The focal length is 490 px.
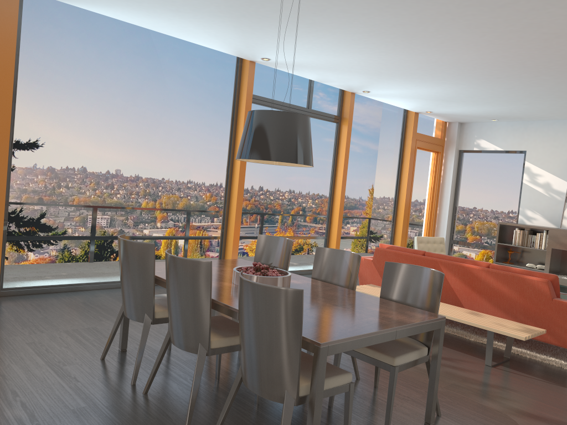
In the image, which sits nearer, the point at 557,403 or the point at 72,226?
the point at 557,403

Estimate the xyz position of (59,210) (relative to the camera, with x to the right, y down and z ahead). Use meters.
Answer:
(-2.52, 0.02, 5.53)

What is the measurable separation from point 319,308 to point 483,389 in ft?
5.81

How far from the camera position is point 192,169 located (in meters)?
6.64

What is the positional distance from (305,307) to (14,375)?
6.69 feet

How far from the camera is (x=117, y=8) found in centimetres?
517

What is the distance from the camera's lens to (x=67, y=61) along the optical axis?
5433mm

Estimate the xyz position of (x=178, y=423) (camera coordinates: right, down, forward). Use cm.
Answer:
(-61, 126, 288)

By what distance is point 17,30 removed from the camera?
16.6ft

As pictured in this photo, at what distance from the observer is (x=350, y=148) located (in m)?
8.79

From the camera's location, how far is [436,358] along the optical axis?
3.12m

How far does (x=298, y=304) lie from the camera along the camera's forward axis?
7.61 feet

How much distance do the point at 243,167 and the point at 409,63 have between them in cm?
261

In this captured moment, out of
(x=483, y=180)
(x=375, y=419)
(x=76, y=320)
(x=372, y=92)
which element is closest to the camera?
(x=375, y=419)

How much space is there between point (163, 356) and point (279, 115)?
1776mm

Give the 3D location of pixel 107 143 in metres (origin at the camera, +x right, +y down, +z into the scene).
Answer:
(-2.09, -0.77, 5.82)

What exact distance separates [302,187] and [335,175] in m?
0.80

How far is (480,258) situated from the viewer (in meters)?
10.2

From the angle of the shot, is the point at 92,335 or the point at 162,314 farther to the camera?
the point at 92,335

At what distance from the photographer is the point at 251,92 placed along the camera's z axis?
693 cm

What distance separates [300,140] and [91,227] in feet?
11.4

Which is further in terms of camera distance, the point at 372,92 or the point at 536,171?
the point at 536,171

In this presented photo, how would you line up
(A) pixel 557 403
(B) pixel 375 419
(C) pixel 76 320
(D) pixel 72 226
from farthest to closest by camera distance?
(D) pixel 72 226, (C) pixel 76 320, (A) pixel 557 403, (B) pixel 375 419
